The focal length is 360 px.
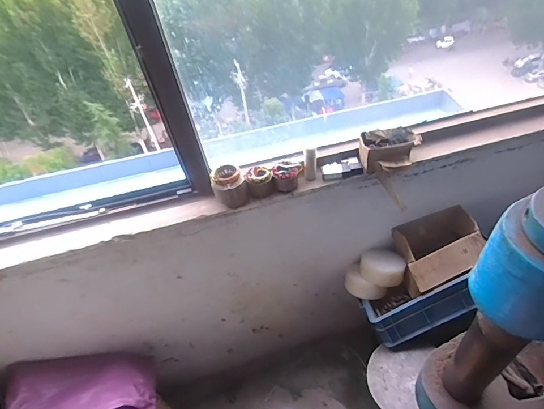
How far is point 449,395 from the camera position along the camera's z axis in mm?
559

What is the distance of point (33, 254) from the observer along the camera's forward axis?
95.2 cm

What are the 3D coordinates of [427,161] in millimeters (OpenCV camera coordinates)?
(464, -124, 1037)

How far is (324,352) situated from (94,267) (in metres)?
1.031

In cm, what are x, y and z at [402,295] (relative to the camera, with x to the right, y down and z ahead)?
(44.8, 31.4, 117.0)

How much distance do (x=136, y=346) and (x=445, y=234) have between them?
117.0 cm

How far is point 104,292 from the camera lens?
1115 millimetres

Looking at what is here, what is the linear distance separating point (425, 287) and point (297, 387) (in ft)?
2.616

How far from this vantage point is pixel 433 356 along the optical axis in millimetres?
607

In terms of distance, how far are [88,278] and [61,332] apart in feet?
0.936

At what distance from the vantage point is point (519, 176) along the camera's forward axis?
116.6 centimetres

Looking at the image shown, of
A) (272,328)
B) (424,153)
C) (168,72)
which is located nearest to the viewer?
(168,72)

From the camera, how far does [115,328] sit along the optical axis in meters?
1.251

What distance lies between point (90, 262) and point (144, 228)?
0.624 feet

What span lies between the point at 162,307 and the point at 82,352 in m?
0.329

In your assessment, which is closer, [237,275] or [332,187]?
[332,187]

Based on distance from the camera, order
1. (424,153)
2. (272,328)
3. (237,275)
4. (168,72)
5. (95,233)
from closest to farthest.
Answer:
(168,72) < (95,233) < (424,153) < (237,275) < (272,328)

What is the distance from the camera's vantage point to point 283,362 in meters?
1.602

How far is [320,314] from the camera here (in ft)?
4.763

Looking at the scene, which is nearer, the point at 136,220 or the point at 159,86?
the point at 159,86

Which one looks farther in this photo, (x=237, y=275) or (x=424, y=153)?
(x=237, y=275)

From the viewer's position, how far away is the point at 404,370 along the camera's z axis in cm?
104.7

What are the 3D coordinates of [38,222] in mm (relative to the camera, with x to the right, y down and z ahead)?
(-603, 52, 1015)
